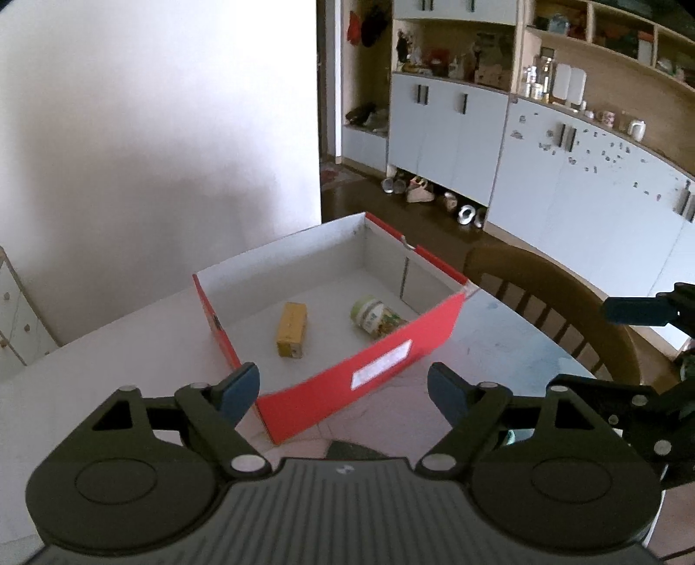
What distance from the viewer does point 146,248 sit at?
982mm

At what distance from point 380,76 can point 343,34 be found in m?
0.519

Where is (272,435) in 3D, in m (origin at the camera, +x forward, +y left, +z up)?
(0.296, 0.071, -0.147)

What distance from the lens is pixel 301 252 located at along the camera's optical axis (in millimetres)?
453

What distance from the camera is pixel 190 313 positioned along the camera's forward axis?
0.464 metres

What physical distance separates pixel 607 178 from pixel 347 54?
2250mm

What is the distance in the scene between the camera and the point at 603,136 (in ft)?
3.640

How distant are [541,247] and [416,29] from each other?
5.960ft

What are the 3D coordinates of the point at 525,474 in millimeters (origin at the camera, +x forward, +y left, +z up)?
(49, -36, -37)

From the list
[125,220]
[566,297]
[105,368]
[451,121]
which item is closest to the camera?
[105,368]

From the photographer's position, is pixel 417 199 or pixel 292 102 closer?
pixel 292 102

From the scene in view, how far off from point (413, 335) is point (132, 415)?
300 mm

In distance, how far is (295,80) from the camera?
38.65 inches

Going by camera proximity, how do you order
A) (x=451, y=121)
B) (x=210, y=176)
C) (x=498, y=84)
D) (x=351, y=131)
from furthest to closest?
(x=351, y=131) > (x=451, y=121) > (x=498, y=84) > (x=210, y=176)

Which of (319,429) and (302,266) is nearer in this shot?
(319,429)

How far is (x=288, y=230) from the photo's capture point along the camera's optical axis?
4.452ft

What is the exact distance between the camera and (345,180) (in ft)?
8.709

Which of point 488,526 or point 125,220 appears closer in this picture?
point 488,526

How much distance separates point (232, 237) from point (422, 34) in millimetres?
2135

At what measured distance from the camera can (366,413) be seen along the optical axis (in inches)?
13.75

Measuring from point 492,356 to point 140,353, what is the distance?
0.498 meters

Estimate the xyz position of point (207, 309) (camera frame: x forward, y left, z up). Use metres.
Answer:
(0.336, 0.150, -0.023)

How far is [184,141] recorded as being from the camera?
877mm
